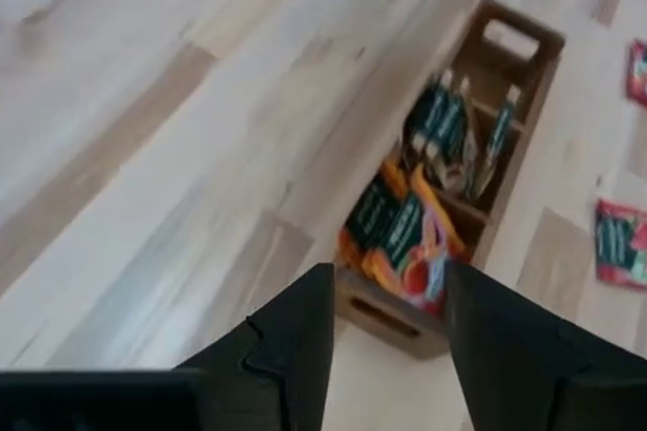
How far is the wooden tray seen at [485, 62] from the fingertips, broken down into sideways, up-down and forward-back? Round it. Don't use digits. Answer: Ten centimetres to the right / four centimetres up / twenty-nine centimetres forward.
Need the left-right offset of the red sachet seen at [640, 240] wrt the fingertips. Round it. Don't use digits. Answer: Twenty-one centimetres to the right.
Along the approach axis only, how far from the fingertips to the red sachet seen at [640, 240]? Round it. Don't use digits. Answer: Twenty-two centimetres.
